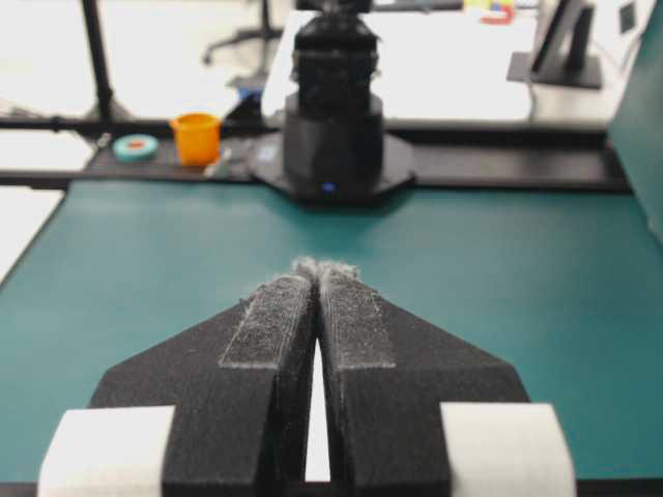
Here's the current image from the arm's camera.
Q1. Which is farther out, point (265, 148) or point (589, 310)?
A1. point (265, 148)

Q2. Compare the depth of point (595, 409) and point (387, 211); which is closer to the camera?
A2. point (595, 409)

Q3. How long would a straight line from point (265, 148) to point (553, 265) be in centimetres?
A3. 39.6

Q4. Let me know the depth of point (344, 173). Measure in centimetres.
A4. 79.5

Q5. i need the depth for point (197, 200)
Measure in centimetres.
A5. 76.5

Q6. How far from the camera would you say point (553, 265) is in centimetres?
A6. 66.8

